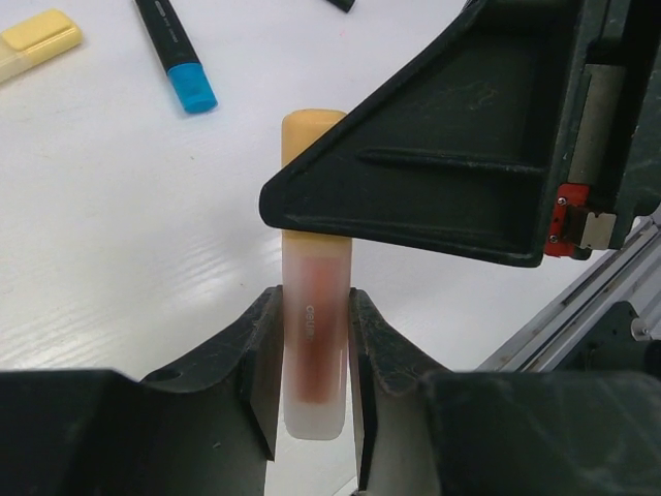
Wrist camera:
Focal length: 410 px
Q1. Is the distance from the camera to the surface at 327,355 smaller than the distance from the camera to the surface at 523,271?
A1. Yes.

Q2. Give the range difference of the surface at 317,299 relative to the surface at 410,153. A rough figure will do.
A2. Compared with the surface at 410,153, the surface at 317,299 is farther from the lens by 3 centimetres.

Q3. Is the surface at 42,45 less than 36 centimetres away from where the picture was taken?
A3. Yes.

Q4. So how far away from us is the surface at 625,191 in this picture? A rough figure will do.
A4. From the look of it, the surface at 625,191 is 9 centimetres from the camera.

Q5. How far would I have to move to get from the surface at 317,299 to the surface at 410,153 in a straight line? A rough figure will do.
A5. The segment joining the surface at 317,299 and the surface at 410,153 has a length of 6 centimetres.

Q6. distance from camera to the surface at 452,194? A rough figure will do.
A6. Seen from the camera, the surface at 452,194 lies at a depth of 11 centimetres.

